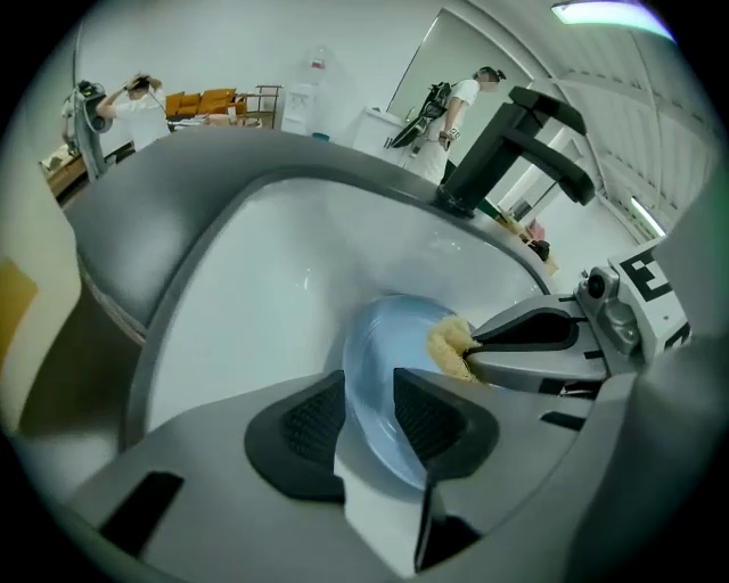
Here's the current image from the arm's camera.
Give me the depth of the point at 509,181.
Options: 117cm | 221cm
221cm
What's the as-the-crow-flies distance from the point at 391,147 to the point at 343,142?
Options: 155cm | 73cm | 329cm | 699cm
73cm
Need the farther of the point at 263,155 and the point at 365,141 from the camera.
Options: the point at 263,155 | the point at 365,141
the point at 365,141
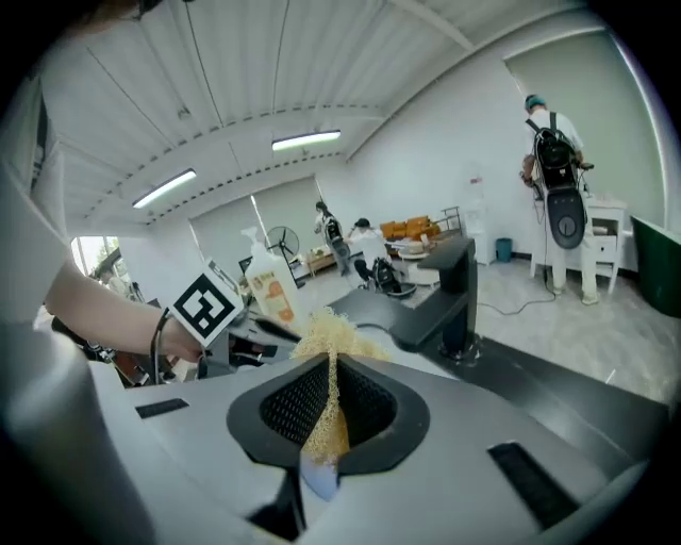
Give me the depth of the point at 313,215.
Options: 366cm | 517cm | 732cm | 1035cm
366cm
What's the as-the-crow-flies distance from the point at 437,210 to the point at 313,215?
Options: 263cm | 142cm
263cm
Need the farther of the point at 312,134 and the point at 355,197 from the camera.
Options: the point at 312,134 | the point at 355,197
the point at 355,197
